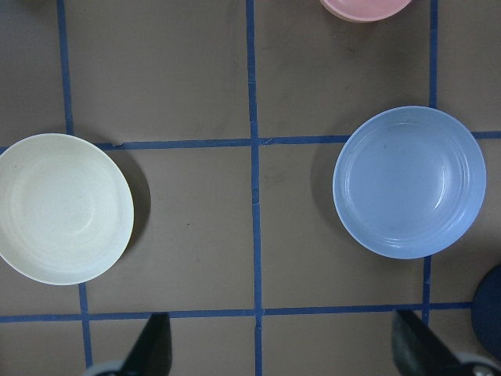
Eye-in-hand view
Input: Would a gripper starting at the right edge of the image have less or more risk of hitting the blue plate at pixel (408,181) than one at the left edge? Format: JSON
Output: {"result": "more"}
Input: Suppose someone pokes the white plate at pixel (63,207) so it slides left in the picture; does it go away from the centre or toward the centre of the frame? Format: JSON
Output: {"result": "away from the centre"}
